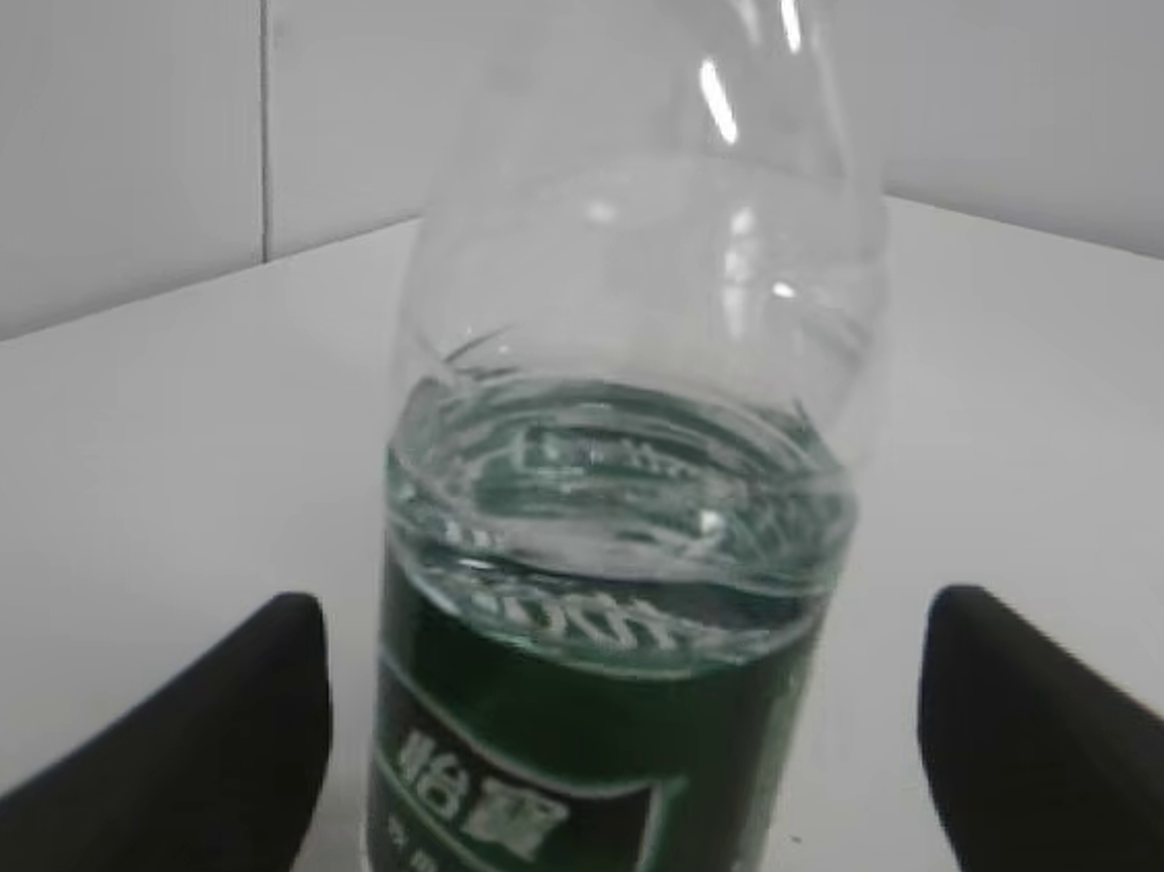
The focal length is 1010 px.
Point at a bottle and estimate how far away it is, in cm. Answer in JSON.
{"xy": [637, 346], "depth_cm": 39.2}
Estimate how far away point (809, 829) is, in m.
0.194
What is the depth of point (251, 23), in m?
0.386
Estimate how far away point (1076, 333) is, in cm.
47.1
